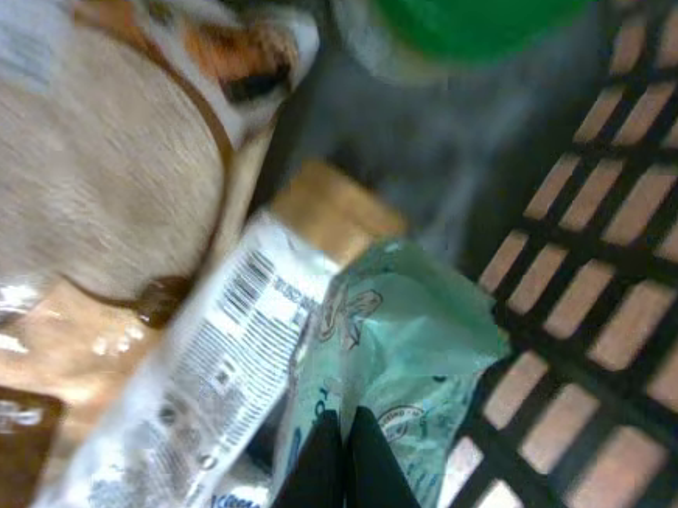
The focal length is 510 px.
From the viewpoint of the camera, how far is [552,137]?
221 mm

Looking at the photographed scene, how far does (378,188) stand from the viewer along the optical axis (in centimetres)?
21.7

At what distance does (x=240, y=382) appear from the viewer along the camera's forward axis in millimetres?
178

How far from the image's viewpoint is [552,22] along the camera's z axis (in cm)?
13.5

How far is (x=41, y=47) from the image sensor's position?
171 mm

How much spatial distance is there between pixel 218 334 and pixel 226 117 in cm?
8.0

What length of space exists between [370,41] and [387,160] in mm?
52

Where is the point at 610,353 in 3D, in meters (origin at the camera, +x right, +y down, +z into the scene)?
(0.078, 0.029, 0.143)

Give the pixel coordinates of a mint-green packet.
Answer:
(398, 340)

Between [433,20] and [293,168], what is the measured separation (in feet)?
0.302

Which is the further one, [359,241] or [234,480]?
[234,480]

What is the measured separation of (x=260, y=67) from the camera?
190 mm

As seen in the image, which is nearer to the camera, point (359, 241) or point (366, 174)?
point (359, 241)

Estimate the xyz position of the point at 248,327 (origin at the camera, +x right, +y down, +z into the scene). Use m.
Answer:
(-0.032, 0.025, 0.177)

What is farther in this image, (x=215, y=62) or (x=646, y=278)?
(x=215, y=62)

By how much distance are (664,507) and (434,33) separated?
12.9 centimetres

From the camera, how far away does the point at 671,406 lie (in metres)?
0.120

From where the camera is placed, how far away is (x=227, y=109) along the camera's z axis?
7.41 inches
